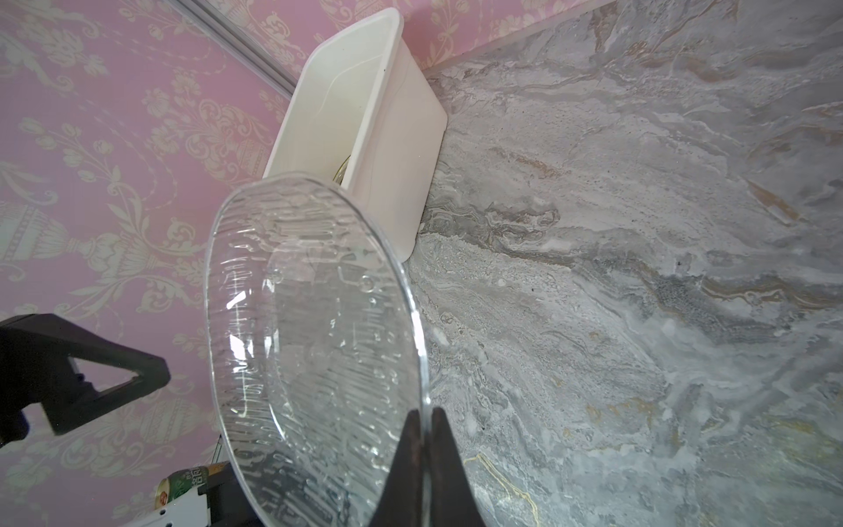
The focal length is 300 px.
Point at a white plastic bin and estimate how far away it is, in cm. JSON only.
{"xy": [355, 108], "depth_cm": 59.7}
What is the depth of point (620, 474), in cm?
28.2
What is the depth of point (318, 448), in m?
0.13
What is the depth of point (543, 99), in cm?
44.1
